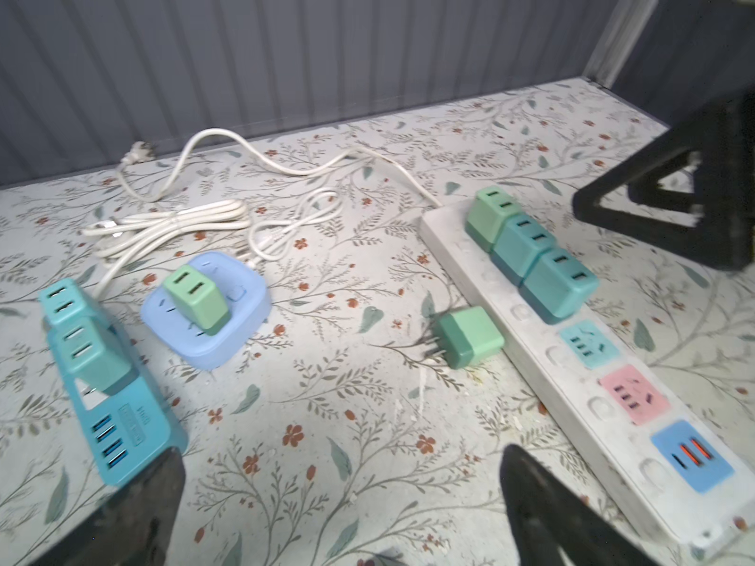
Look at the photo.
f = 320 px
Q1. If the picture were rotated 270 degrees clockwise, would the white power strip appear below or above the blue round socket block @ 206,350?
(a) above (b) below
A1. a

Q2. If a robot told to pick up whichever of the blue round socket block @ 206,350 or the white power strip is on the left grabbed the wrong one, which did it grab?
(a) the white power strip (b) the blue round socket block
A2. a

Q3. Which direction, right or left, do you sweep the green plug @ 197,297 to get it farther from the gripper, as the camera sees it?
(a) right (b) left
A3. b

